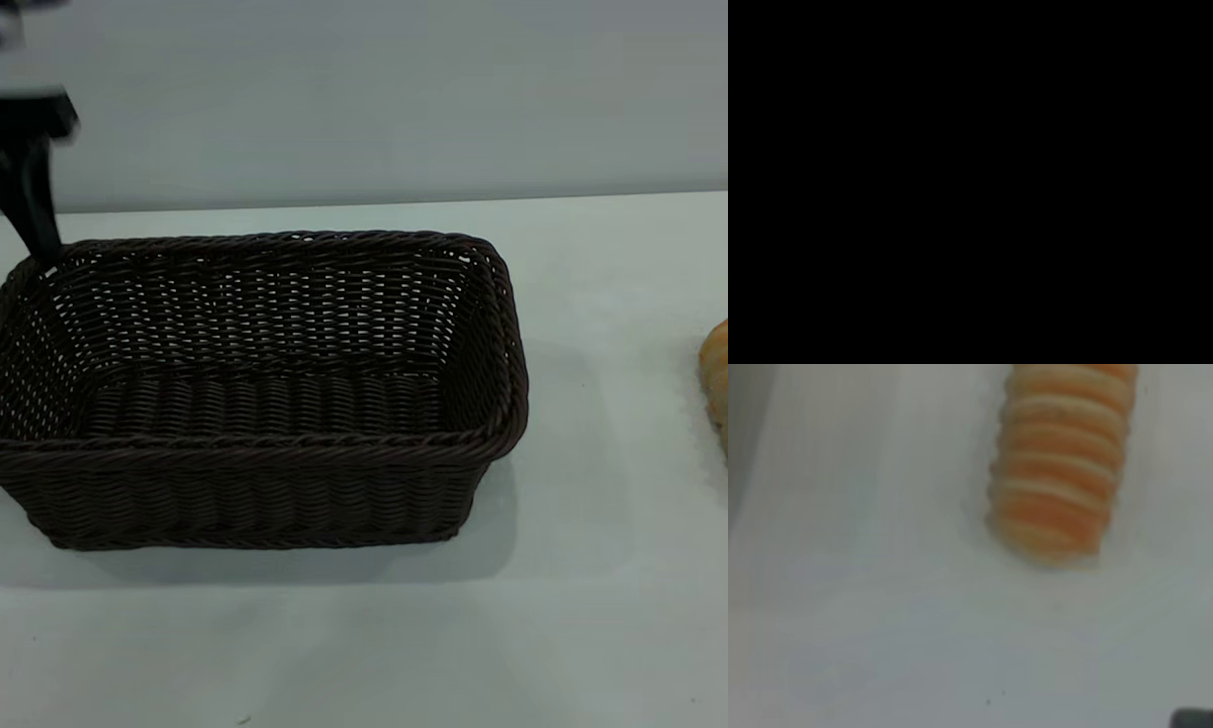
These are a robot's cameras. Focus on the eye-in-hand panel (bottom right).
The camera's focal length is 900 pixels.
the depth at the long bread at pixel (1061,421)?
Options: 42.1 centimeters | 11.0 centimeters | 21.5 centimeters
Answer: 42.1 centimeters
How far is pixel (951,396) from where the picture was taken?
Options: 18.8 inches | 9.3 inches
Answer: 18.8 inches
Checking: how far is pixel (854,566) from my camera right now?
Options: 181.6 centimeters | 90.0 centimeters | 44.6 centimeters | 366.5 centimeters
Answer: 44.6 centimeters
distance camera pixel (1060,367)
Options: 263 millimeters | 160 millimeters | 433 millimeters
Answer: 433 millimeters
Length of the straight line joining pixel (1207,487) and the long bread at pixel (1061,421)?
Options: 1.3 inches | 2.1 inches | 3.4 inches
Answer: 3.4 inches
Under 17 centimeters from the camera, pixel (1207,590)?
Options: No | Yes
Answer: No
